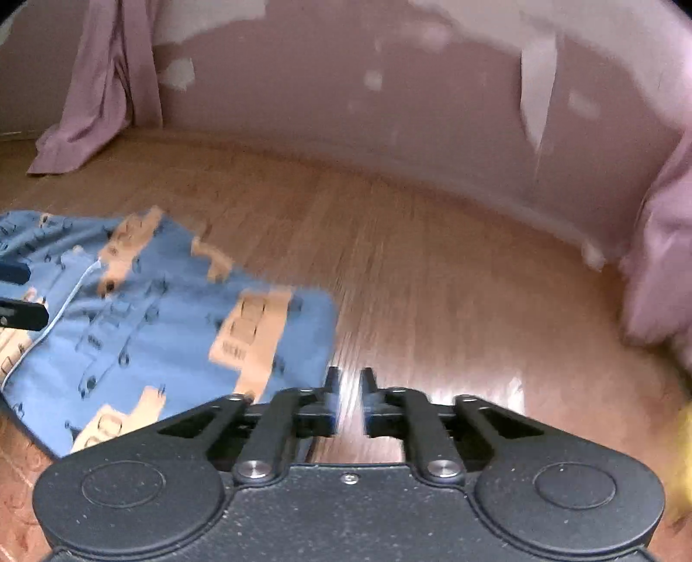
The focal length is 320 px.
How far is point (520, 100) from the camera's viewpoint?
37.4 centimetres

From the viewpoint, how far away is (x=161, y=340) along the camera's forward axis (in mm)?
183

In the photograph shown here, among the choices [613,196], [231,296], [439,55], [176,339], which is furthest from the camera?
[613,196]

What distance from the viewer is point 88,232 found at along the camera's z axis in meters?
0.232

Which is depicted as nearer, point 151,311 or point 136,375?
point 136,375

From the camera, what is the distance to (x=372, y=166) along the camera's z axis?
442 mm

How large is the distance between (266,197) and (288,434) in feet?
1.020

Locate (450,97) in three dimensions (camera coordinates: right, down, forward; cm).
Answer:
(14.8, -30.2, 39.9)

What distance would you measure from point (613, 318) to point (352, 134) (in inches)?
18.70

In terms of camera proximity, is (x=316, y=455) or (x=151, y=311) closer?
(x=316, y=455)

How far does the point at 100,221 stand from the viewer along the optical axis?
24.4 cm

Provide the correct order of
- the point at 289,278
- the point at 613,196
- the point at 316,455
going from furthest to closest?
the point at 613,196 > the point at 289,278 > the point at 316,455

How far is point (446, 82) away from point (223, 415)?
1.637 ft

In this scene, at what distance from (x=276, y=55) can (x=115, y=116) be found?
0.287 m

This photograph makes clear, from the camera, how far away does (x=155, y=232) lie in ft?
0.817

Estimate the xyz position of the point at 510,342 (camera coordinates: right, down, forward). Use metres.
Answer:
(0.140, 0.039, 0.258)

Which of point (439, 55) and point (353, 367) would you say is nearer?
point (353, 367)

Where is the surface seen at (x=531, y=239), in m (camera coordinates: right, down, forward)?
(0.259, -0.085, 0.408)

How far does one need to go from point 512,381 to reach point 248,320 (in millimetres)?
204

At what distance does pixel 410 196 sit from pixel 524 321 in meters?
0.217

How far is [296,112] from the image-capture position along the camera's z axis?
1.476 ft

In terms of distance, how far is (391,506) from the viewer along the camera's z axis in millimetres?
45

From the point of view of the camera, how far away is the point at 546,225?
455 millimetres
